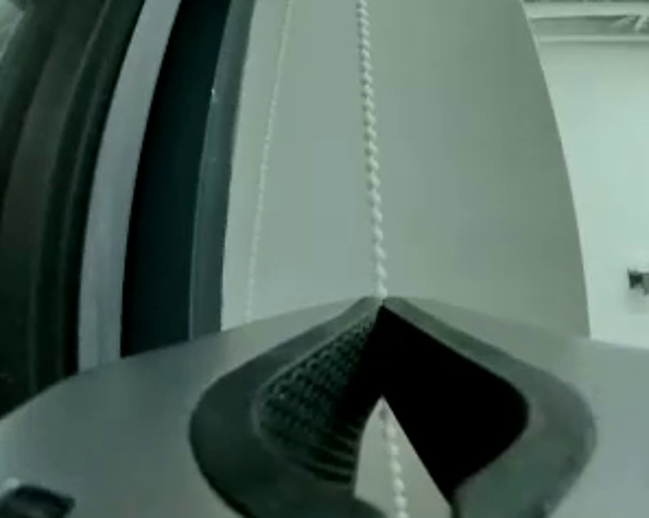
What's the distance to the spot at pixel (256, 289) from the camera position? Roughly is fine. Write numbers in words. -> Twenty-four centimetres.
How far back from the lens is the spot at pixel (449, 71)? Roughly is fine. Write numbers in words. -> Nineteen centimetres.
From the spot at pixel (154, 57), how far is the spot at pixel (256, 289)? Roughly is fine. Write numbers in words. -> Eighteen centimetres.
What distance is the spot at pixel (189, 9) from the camera at? Roughly is fine. Write numbers in words. -> Twenty-two centimetres.
Check whether the distance from the camera to the spot at pixel (501, 14) exceeds 40 centimetres. Answer yes or no. -> No.
How far off is the spot at pixel (490, 5) from whoever took this picture? Roughly is fine. Write numbers in words. -> Eighteen centimetres.
Is the spot at pixel (154, 57) more distant from the camera than 30 centimetres? Answer yes or no. -> No.
